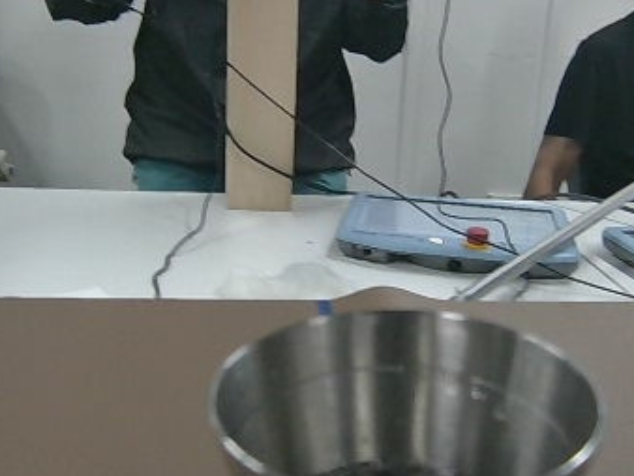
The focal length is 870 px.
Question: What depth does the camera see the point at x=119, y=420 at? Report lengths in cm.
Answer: 48.5 cm

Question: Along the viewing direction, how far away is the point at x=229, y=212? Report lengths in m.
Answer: 1.250 m

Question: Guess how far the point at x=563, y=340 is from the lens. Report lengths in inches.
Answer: 24.4 in

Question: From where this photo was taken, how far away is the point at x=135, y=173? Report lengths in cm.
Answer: 158.4 cm

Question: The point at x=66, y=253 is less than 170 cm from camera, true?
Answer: yes

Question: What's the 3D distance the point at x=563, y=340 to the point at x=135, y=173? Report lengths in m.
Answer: 1.105 m

